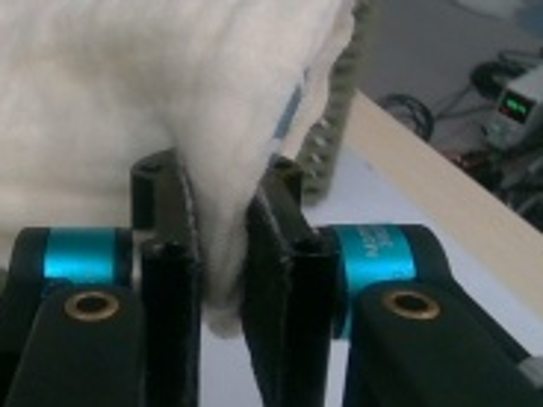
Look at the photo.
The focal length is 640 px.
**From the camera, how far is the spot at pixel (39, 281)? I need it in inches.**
3.0 inches

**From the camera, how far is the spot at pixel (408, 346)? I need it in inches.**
2.5 inches

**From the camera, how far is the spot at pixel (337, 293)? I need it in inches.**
3.2 inches

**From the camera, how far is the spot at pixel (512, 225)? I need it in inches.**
16.5 inches

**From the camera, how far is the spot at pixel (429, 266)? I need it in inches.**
3.3 inches

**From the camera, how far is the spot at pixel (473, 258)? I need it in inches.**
14.3 inches

